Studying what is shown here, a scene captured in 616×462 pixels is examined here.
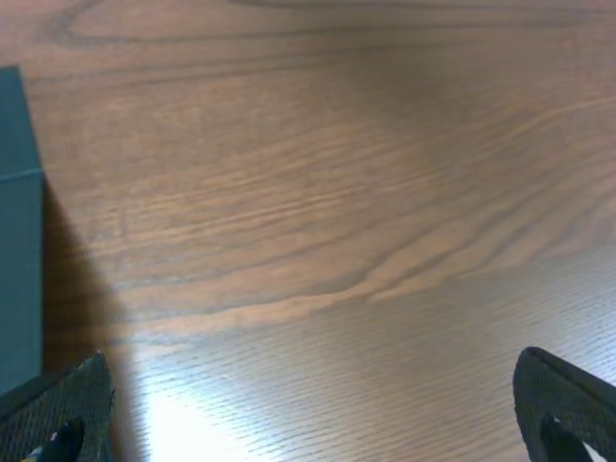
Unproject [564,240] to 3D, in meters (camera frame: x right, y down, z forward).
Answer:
(0.221, 0.008, 0.359)

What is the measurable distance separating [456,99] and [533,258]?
15.0 centimetres

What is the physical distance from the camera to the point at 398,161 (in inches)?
13.26

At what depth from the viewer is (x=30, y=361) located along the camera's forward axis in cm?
23.3

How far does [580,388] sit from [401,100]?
299mm

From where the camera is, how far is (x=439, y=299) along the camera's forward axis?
0.339 m

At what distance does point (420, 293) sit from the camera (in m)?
0.337

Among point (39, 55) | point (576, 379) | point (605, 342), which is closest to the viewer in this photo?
point (576, 379)

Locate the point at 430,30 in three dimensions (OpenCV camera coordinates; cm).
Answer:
(10.2, -16.7, 34.4)

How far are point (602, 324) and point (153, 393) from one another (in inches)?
14.85

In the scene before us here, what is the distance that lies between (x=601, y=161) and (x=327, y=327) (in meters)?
0.283

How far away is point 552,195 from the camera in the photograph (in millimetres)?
358

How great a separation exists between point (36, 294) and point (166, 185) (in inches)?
4.34

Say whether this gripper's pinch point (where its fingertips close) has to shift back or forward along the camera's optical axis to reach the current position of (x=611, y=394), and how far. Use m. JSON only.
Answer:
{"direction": "back", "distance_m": 0.025}

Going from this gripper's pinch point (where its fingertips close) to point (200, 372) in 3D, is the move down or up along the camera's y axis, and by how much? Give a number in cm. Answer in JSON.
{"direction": "down", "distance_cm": 7.1}

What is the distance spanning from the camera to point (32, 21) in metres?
0.297

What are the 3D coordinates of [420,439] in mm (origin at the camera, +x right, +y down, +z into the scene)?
(90, 167, 334)

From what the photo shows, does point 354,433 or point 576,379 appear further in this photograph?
point 354,433

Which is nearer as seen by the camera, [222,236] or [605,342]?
[222,236]

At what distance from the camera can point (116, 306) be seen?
0.300 meters

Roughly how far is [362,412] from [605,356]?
0.222 m

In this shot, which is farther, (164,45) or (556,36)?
(556,36)

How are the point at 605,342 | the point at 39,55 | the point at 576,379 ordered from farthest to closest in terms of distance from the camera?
the point at 605,342 → the point at 39,55 → the point at 576,379

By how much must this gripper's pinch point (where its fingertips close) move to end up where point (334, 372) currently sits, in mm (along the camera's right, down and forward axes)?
(21, 76, 229)

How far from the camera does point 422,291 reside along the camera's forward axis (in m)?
0.337

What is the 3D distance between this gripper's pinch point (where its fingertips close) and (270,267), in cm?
22.6

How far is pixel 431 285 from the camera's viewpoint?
33.8 cm
